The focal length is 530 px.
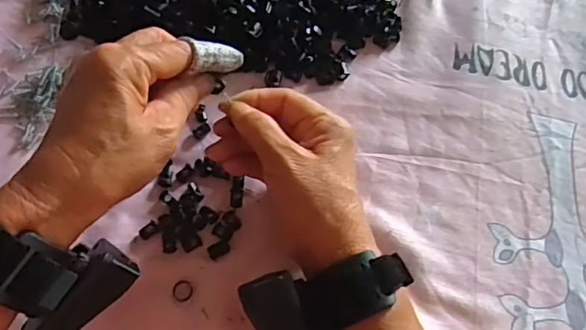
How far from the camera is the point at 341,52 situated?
0.44 metres

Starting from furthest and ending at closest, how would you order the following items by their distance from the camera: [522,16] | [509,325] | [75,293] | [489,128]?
[522,16] → [489,128] → [509,325] → [75,293]

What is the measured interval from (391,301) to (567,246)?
0.17 meters

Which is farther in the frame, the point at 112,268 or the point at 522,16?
the point at 522,16

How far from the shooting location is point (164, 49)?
30.0 centimetres

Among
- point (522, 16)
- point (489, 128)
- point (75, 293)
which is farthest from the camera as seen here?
point (522, 16)

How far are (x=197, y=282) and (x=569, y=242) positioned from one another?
0.894ft

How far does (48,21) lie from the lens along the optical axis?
439 millimetres

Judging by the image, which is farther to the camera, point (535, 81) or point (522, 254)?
point (535, 81)

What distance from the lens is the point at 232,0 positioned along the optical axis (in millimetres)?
437

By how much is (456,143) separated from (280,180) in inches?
6.53

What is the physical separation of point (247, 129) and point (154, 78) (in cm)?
6.8

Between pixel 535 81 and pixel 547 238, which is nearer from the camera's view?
pixel 547 238

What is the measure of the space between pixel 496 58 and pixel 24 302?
1.277 feet

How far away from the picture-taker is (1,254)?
248 millimetres

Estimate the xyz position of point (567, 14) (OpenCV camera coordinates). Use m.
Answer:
(0.246, -0.134, 0.470)

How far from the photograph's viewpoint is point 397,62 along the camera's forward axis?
1.449ft

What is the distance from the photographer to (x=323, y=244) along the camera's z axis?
318 mm

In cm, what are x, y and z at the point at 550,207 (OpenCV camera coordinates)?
(19.5, 3.2, 39.7)

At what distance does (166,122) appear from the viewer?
0.967 feet

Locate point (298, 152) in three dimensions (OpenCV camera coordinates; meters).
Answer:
(0.003, -0.008, 0.324)

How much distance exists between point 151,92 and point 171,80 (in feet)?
0.05

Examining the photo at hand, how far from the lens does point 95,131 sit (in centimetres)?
26.9
